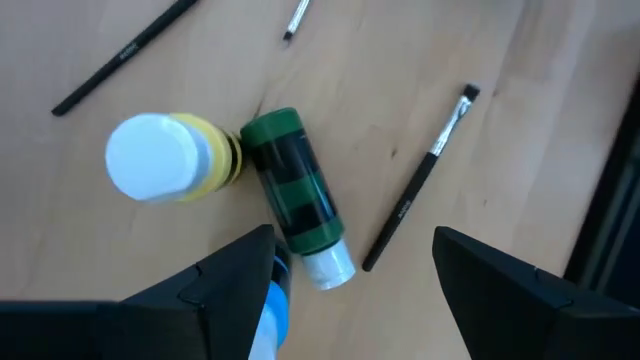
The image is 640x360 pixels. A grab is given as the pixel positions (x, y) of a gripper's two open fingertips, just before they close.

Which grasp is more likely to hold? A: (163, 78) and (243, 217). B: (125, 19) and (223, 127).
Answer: A

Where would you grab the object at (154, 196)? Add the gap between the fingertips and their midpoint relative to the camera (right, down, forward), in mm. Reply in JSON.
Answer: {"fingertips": [[185, 86], [194, 223]], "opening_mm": 53, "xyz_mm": [-52, -10, 125]}

